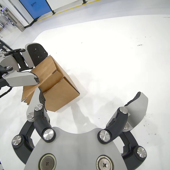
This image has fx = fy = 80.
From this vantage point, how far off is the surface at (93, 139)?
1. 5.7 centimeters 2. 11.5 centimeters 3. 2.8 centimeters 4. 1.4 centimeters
1. 5.7 centimeters
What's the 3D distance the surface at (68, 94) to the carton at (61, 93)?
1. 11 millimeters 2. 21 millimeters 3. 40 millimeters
2. 21 millimeters
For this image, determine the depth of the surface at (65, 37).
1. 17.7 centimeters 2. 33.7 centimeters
2. 33.7 centimeters
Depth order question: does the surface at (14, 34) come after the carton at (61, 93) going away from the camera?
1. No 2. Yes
2. Yes
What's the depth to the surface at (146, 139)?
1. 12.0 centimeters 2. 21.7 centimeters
1. 12.0 centimeters
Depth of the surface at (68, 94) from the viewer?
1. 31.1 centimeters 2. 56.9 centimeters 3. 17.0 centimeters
3. 17.0 centimeters
